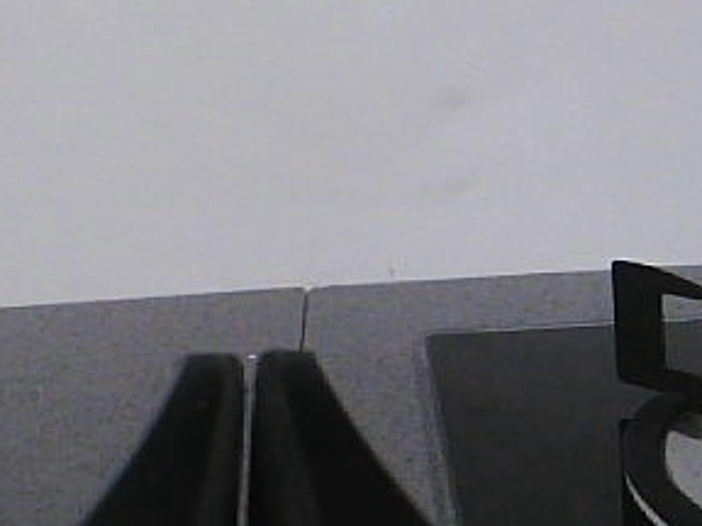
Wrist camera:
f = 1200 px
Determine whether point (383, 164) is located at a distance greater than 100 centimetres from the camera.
No.
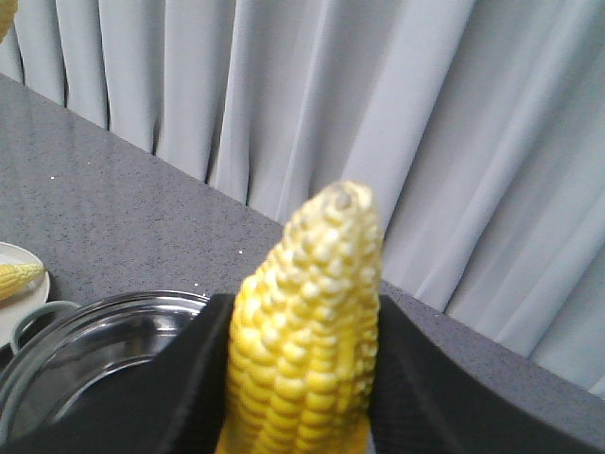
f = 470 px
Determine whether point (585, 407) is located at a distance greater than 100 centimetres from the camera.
No.
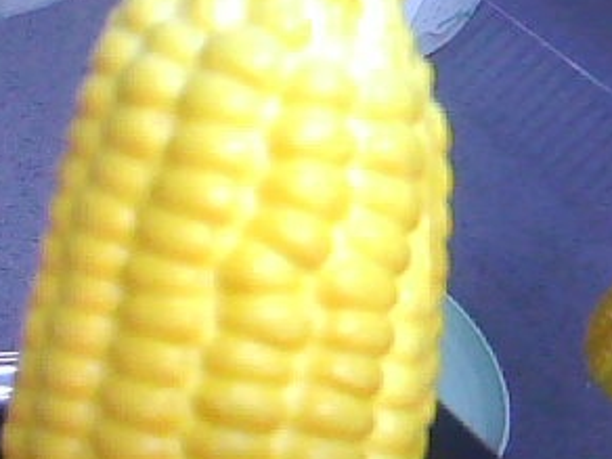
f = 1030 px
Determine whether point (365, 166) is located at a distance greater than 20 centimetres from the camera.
No.
